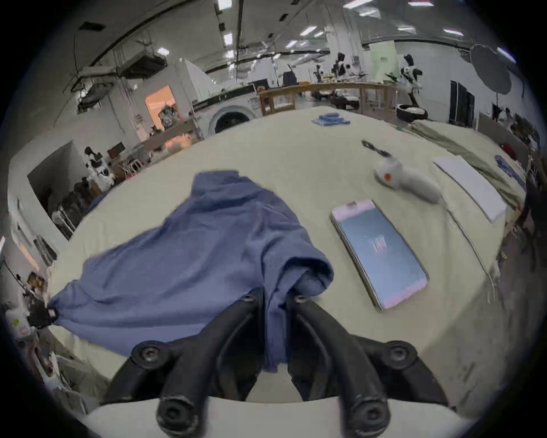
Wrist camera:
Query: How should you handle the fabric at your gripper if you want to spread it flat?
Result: Grip it by an edge or corner and pull gently so the folds open out without sweeping other items off the table.
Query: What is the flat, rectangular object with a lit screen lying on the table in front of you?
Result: A phone.
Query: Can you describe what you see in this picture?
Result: My black gripper is at a pale table holding a crumpled blue cloth, a phone and a few other items, in a large room with a washing machine and other equipment in the background.
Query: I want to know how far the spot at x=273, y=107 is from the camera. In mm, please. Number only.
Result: 1360
